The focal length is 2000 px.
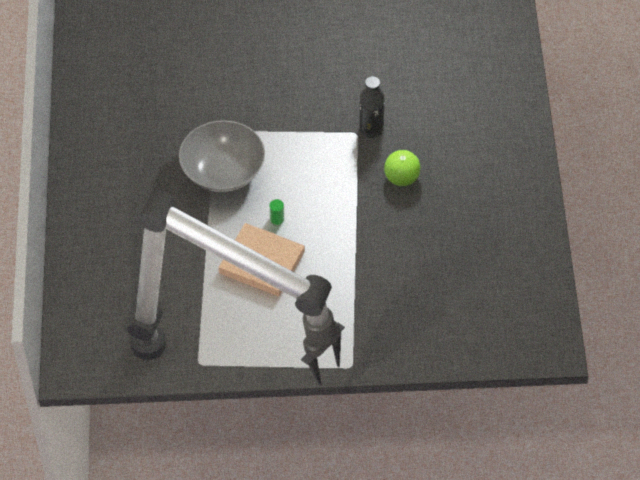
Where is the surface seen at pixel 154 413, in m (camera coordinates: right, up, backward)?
(-0.419, -0.439, -5.071)

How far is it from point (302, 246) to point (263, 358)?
0.894 feet

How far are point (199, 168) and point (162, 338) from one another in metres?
0.456

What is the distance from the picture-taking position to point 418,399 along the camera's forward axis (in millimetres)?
5090

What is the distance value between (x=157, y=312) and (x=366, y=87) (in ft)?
2.271

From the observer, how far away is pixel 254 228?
13.856 feet

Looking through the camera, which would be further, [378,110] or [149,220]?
[378,110]

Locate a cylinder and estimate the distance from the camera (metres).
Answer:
(277, 211), 4.219 metres

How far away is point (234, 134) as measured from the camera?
14.296ft

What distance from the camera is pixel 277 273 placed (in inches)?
144.94

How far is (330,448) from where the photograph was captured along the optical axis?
5010 millimetres

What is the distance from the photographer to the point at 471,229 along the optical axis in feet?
13.939

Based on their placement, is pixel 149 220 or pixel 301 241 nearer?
pixel 149 220

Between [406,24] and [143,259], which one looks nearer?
[143,259]

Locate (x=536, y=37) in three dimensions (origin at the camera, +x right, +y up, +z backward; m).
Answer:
(0.492, 0.460, -4.555)

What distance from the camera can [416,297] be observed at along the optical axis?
4150 millimetres

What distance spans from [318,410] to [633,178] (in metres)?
1.130

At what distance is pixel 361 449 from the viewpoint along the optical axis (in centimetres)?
500.8
